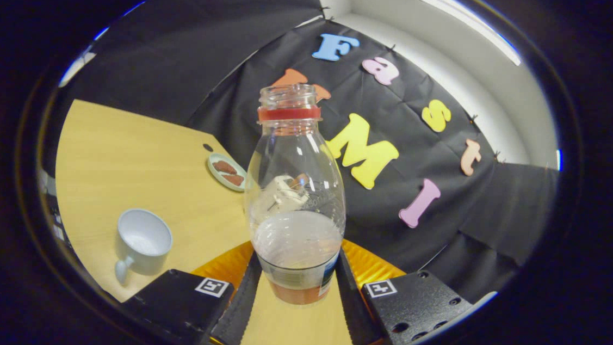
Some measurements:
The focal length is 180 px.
[INFO] the black cloth wall at (434, 231) range from camera (inches): 29.6
[INFO] depth at pixel (278, 96) (inches): 3.2
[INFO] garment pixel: Not in view.
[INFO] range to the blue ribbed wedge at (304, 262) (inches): Not found.
